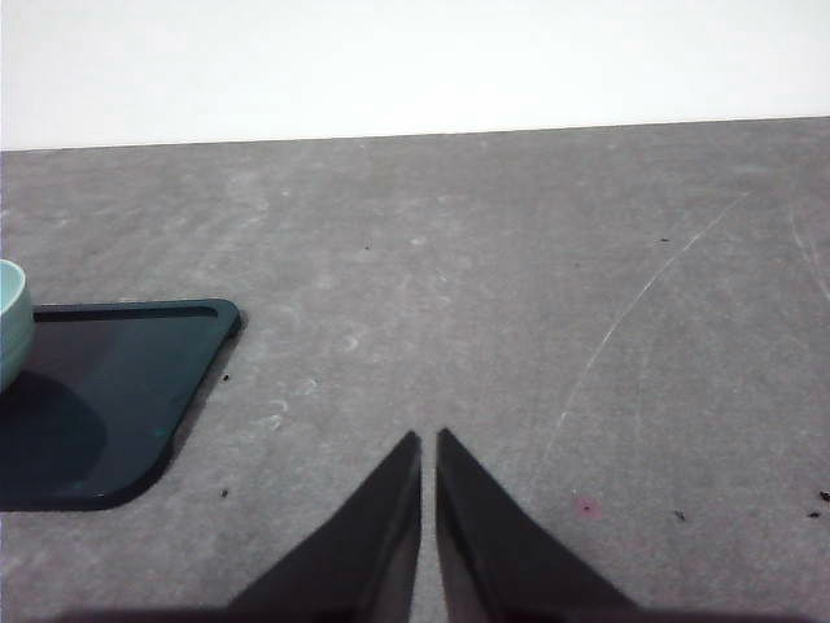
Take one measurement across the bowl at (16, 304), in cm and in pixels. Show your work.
Actual span ~ 5.9 cm
Edge pixels: (16, 266), (16, 377)
Span in the image = 377 - 266 = 111 px
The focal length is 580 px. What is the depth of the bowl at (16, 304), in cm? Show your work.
Distance from the camera = focal length * actual span / span in the image = 580 * 5.9 / 111 = 30.8 cm
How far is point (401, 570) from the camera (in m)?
0.093
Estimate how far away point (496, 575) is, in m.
0.072
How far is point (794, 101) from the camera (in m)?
0.636
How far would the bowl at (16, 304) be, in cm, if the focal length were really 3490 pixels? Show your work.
Distance from the camera = focal length * actual span / span in the image = 3490 * 5.9 / 111 = 185.5 cm
